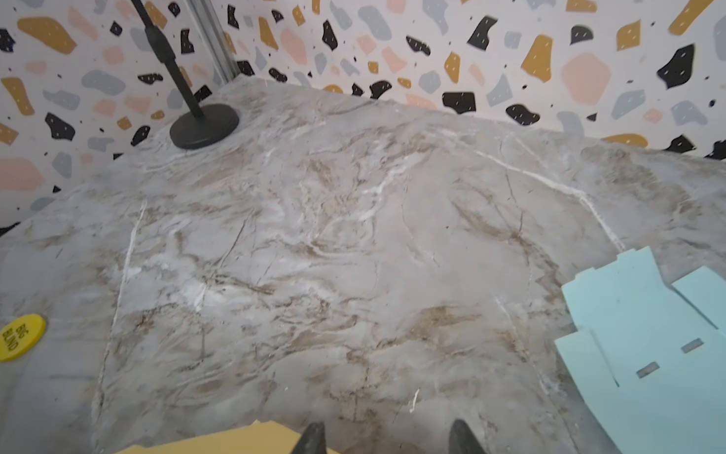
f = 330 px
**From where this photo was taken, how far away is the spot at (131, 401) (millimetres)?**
303

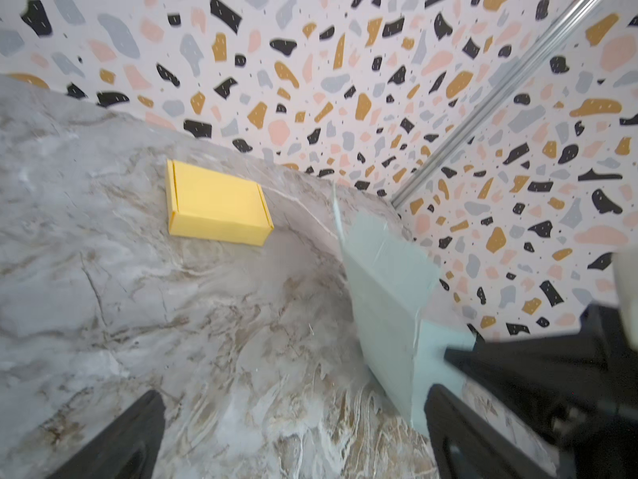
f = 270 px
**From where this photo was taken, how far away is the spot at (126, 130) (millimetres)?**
432

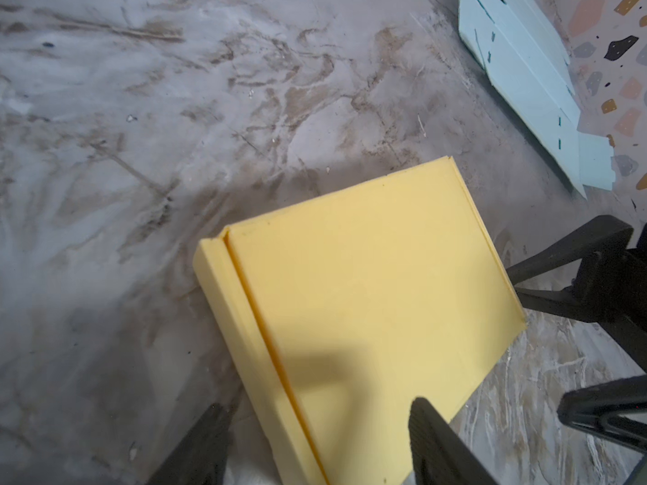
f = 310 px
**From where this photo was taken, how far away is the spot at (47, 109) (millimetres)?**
121

